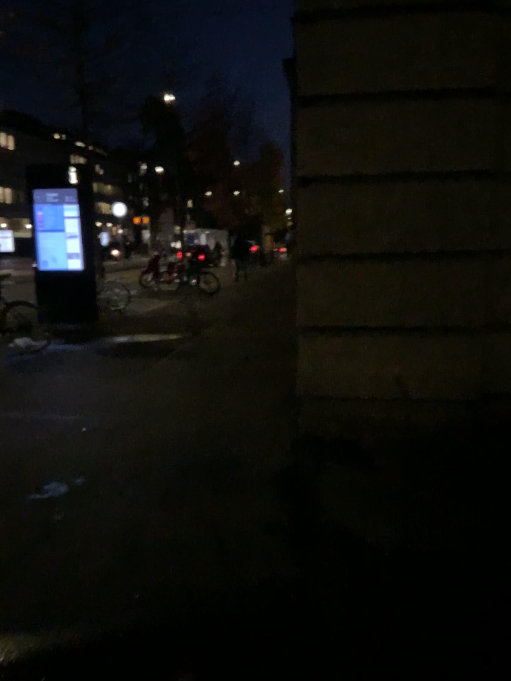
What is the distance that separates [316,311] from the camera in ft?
12.9

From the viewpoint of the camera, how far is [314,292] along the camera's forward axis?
3906mm

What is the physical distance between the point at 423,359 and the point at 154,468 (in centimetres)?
194

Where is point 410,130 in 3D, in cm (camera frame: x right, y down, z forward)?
(100, -130, 367)

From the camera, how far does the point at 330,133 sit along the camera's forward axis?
3.75m

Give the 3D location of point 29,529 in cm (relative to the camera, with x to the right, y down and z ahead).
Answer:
(-109, 95, 276)

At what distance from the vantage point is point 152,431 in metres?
4.23

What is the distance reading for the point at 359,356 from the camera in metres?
3.98

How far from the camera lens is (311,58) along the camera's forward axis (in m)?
3.67

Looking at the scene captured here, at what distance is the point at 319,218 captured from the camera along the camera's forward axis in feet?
12.6

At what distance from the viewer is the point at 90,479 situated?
3.37 m

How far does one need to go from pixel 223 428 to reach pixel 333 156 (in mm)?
2108

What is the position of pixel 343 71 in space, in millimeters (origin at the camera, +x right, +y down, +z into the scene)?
(570, -1676, 3662)

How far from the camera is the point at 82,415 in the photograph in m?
4.60
